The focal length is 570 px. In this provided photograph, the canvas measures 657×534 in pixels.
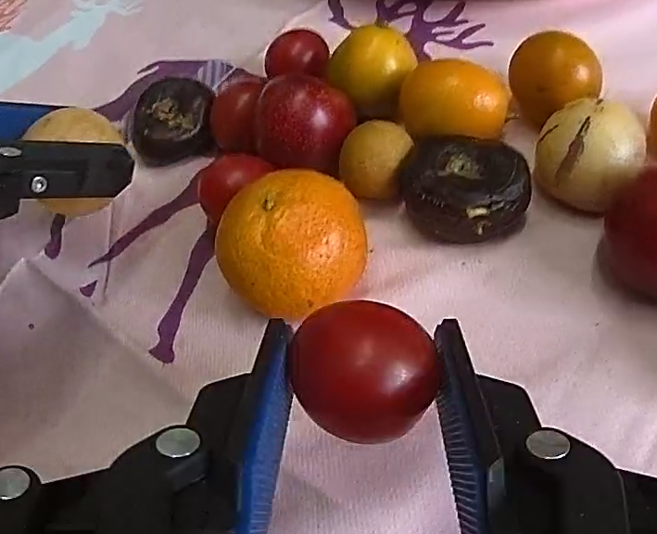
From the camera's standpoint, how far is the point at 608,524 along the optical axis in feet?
0.20

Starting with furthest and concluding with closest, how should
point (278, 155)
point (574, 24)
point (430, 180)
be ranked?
point (574, 24) > point (278, 155) > point (430, 180)

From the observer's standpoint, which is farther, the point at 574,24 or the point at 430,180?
the point at 574,24

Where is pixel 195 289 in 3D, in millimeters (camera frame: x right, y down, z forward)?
(-47, 9, 201)

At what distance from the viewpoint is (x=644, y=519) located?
0.07m

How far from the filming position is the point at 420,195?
0.18 m

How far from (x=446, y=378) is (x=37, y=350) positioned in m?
0.16

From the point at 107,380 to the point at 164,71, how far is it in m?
0.18

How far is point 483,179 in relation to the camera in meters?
0.18

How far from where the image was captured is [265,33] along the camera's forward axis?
28.5 centimetres

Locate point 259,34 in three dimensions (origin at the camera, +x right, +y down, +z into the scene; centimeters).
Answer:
(-3.8, -12.3, 28.6)

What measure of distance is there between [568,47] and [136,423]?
20.1 centimetres

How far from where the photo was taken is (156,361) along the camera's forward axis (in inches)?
7.28

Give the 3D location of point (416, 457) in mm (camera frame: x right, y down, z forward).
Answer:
(23, 53, 150)

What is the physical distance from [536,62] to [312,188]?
101 millimetres

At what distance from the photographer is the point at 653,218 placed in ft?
0.47

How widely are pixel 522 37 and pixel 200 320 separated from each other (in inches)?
7.56

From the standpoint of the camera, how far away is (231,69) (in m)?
0.28

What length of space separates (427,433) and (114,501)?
0.336 ft

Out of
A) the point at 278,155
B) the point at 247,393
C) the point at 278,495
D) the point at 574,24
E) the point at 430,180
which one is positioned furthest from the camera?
the point at 574,24

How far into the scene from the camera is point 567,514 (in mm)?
64

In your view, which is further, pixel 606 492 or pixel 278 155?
pixel 278 155
